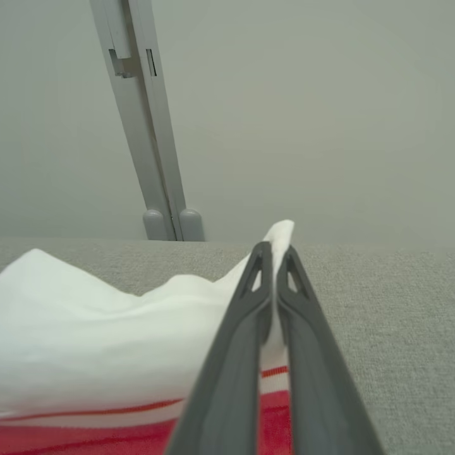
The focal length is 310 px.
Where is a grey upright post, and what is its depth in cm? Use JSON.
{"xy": [143, 120], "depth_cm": 49.1}
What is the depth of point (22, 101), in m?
0.473
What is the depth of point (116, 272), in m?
0.253
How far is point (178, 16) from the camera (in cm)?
41.3
